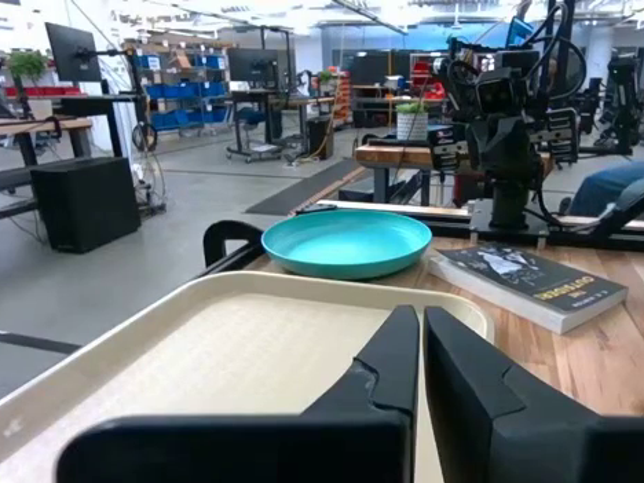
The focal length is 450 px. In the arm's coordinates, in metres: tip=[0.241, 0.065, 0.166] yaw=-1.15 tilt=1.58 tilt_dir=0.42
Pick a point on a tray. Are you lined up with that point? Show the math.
Tray: at (154, 379)
Spot straight below the gripper: below the image
Error right in the image ~ -0.221 m
Error up in the image ~ 0.237 m
Image right, in the arm's axes = (cos(yaw), sin(yaw)) = (cos(-1.15), sin(-1.15)) = (0.408, -0.913)
Image up, in the arm's axes = (-sin(yaw), cos(yaw)) = (0.913, 0.408)
Move = error right * image right + error up * image up = -0.221 * (0.408, -0.913) + 0.237 * (0.913, 0.408) = (0.126, 0.298) m
Target = tip + move = (0.241, 0.065) + (0.126, 0.298) = (0.367, 0.363) m
Distance to move = sqrt(0.126**2 + 0.298**2) = 0.324 m
Lined up (within 0.02 m)? 0.324 >= 0.02, so no
